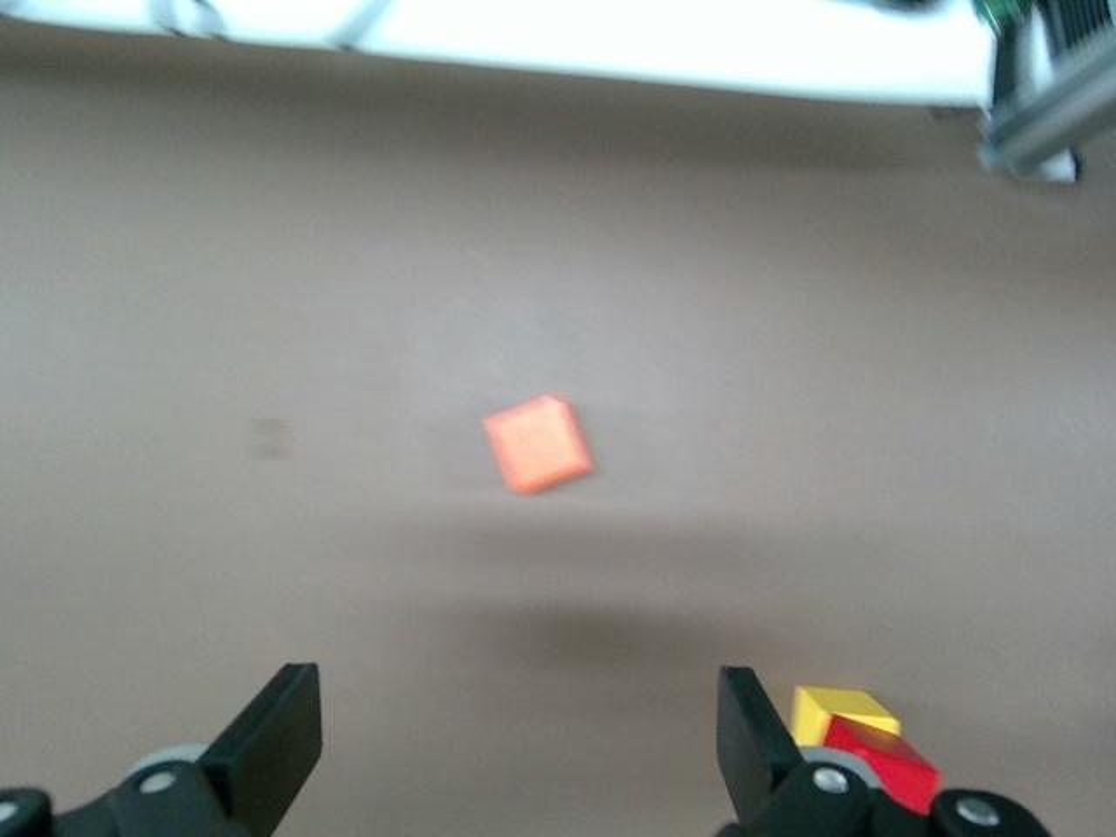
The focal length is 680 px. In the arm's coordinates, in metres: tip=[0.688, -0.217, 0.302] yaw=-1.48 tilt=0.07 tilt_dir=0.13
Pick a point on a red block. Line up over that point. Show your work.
Red block: pixel (909, 776)
Where the gripper would land: (551, 508)
Gap right in the image ≈ 0.205 m
Gap up in the image ≈ -0.145 m
Image right, in the arm's axes = (cos(yaw), sin(yaw)) = (cos(-1.48), sin(-1.48)) = (0.091, -0.996)
Image up, in the arm's axes = (-sin(yaw), cos(yaw)) = (0.996, 0.091)
Move = gap right * image right + gap up * image up = 0.205 * (0.091, -0.996) + (-0.145) * (0.996, 0.091) = (-0.126, -0.217) m
Target = tip + move = (0.688, -0.217) + (-0.126, -0.217) = (0.562, -0.434) m
Distance to move = sqrt((-0.126)^2 + (-0.217)^2) = 0.251 m
Lined up before the move (within 0.02 m)? 0.251 >= 0.02, so no
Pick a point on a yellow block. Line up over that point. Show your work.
Yellow block: pixel (815, 701)
Where the gripper would land: (551, 508)
Gap right in the image ≈ 0.175 m
Gap up in the image ≈ -0.129 m
Image right, in the arm's axes = (cos(yaw), sin(yaw)) = (cos(-1.48), sin(-1.48)) = (0.091, -0.996)
Image up, in the arm's axes = (-sin(yaw), cos(yaw)) = (0.996, 0.091)
Move = gap right * image right + gap up * image up = 0.175 * (0.091, -0.996) + (-0.129) * (0.996, 0.091) = (-0.113, -0.186) m
Target = tip + move = (0.688, -0.217) + (-0.113, -0.186) = (0.575, -0.403) m
Distance to move = sqrt((-0.113)^2 + (-0.186)^2) = 0.218 m
Lined up before the move (within 0.02 m)? 0.218 >= 0.02, so no
